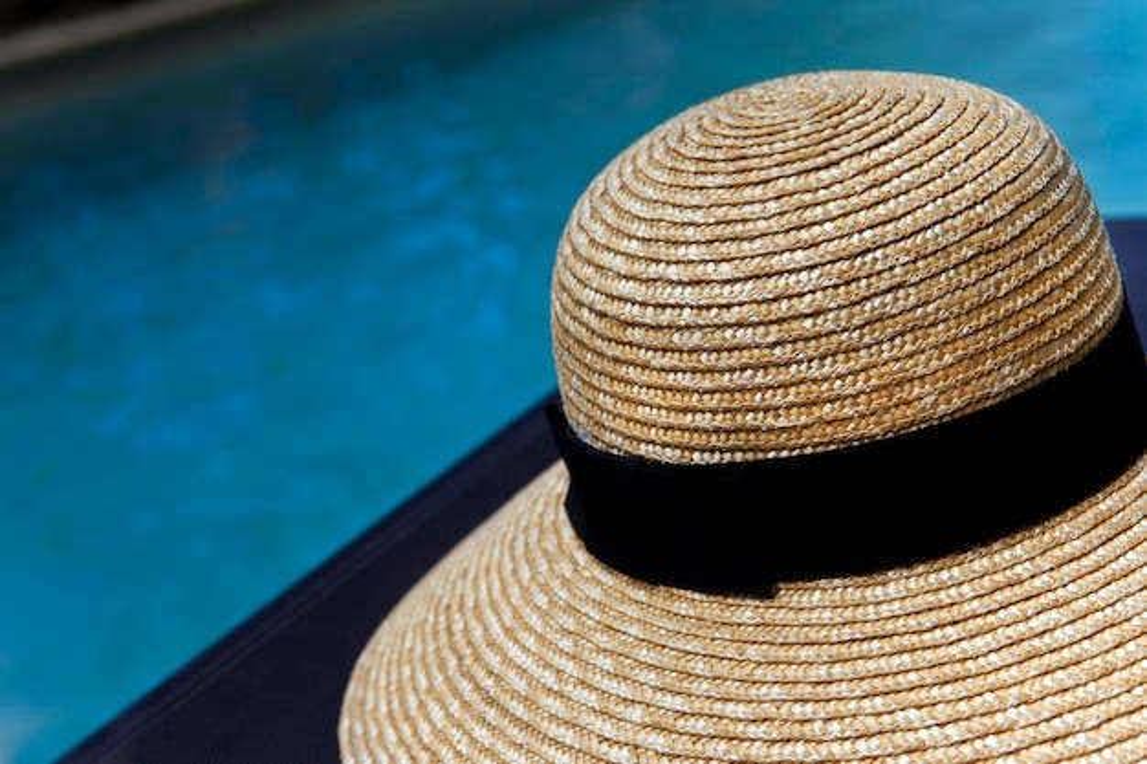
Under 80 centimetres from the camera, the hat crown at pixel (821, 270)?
yes
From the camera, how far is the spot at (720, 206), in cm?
56 centimetres
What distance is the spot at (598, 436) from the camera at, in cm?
60 centimetres
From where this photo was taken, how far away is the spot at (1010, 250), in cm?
54 centimetres
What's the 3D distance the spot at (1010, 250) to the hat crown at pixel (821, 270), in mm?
60 millimetres
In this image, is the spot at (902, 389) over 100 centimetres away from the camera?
no
